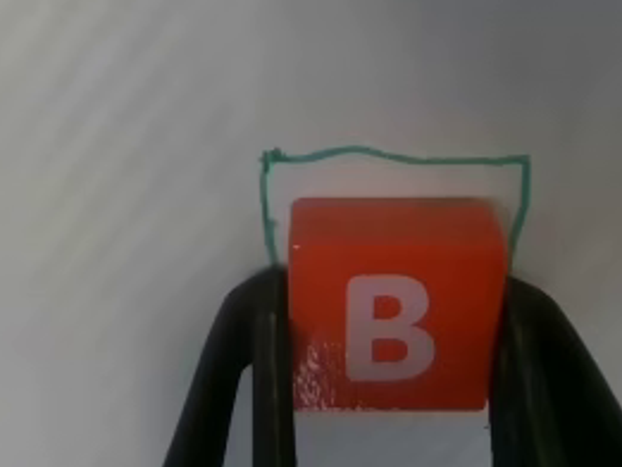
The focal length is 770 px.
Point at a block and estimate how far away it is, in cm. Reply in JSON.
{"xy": [396, 258], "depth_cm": 10.6}
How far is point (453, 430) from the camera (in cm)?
13.9
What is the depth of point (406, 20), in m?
0.10
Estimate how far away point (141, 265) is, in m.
0.12
